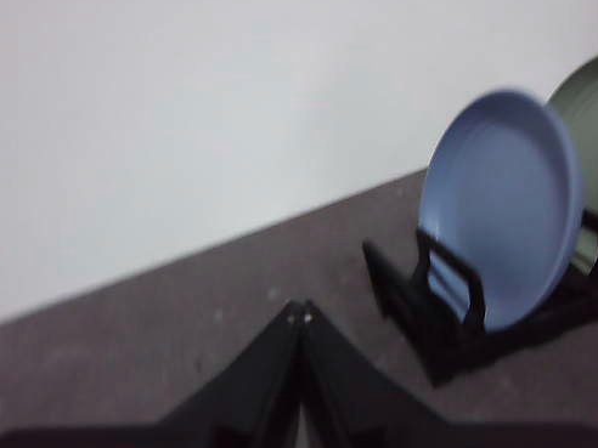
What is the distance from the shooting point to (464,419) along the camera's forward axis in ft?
1.281

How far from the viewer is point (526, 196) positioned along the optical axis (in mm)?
436

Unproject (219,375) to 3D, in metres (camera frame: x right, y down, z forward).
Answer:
(-0.013, 0.026, 0.095)

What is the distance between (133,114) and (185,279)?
0.221 metres

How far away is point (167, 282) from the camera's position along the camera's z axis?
71.5 cm

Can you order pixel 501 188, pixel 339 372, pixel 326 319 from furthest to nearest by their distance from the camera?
pixel 501 188
pixel 326 319
pixel 339 372

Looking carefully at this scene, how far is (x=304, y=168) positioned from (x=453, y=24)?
291mm

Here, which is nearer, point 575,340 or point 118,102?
point 575,340

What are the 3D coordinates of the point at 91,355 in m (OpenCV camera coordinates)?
(-0.225, 0.143, 0.607)

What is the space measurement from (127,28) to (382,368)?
499 millimetres

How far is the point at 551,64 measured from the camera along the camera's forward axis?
831 mm

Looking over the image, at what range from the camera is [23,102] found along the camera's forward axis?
666 millimetres

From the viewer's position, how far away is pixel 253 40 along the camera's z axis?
71.0cm

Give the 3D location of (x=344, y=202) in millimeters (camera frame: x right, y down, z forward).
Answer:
(66, -32, 795)

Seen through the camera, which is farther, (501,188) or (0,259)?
(0,259)

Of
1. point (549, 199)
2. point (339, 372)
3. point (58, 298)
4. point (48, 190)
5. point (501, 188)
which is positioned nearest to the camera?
point (339, 372)

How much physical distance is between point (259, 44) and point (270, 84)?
53 millimetres

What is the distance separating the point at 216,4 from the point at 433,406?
0.533 meters

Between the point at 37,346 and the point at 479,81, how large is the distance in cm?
69.2

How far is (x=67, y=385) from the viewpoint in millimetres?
568

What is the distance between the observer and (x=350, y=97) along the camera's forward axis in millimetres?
767

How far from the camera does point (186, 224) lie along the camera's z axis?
2.511 ft
